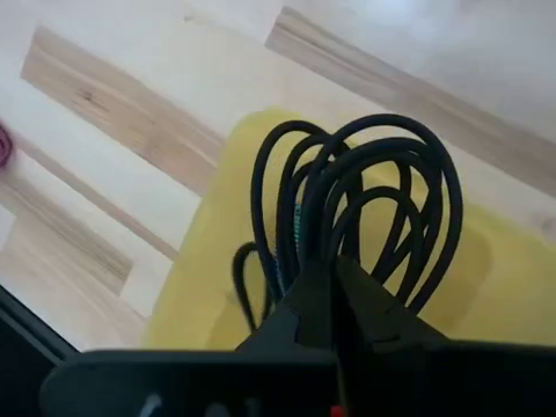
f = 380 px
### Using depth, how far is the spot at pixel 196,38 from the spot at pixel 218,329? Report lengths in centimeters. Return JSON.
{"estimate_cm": 16.6}

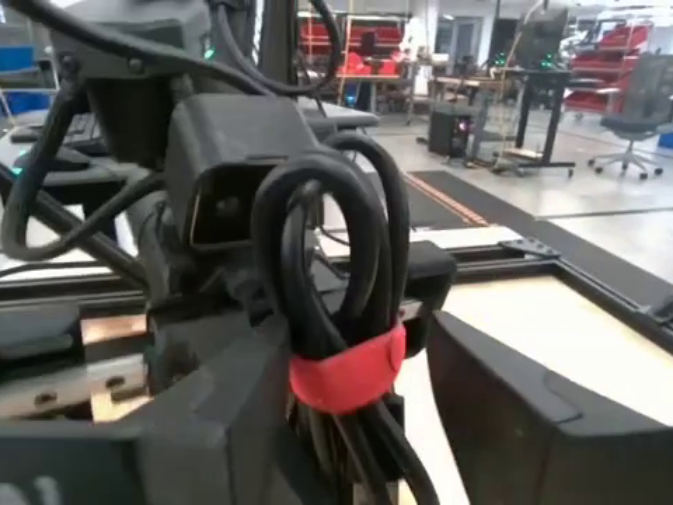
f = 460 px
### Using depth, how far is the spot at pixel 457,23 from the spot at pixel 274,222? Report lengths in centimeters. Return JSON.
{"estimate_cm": 543.3}

